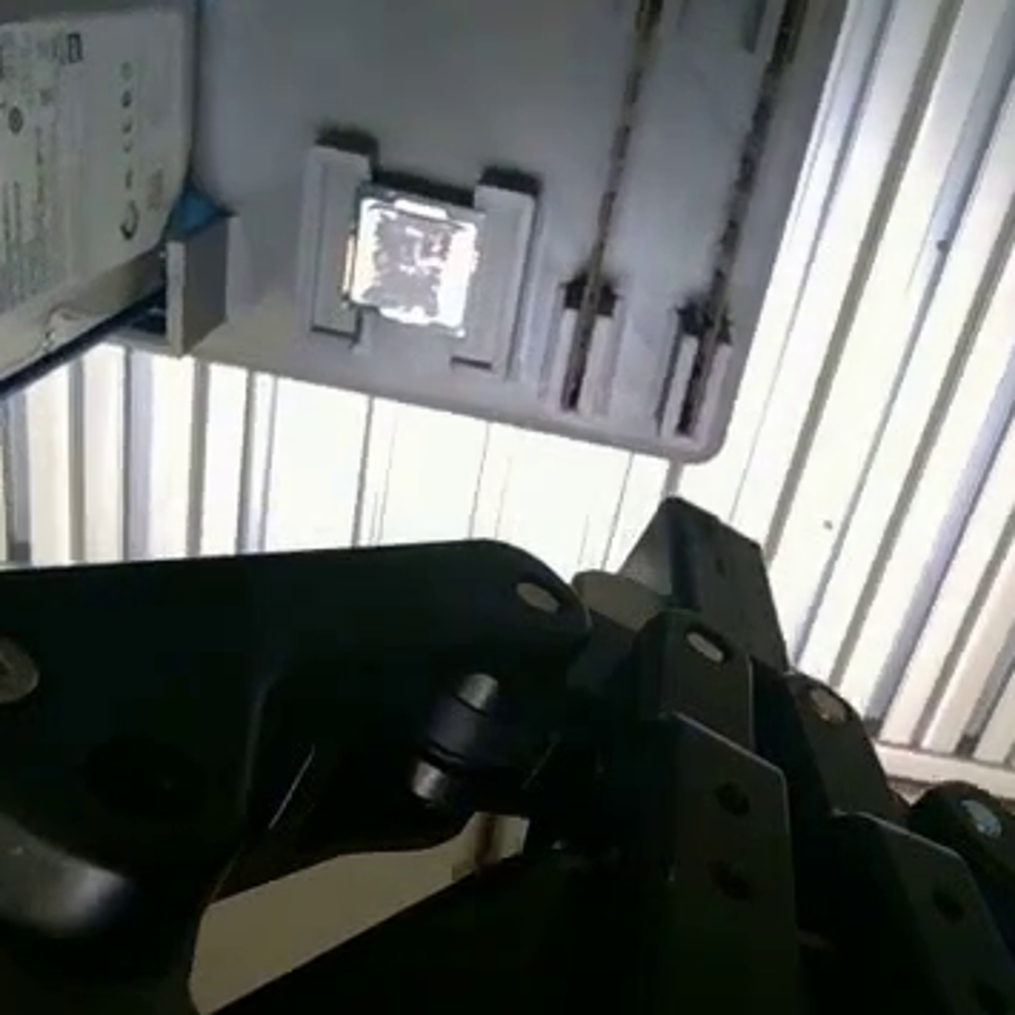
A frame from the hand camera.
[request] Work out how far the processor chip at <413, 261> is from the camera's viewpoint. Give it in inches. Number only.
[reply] 12.9
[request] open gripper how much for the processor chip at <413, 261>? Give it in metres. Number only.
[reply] 0.035
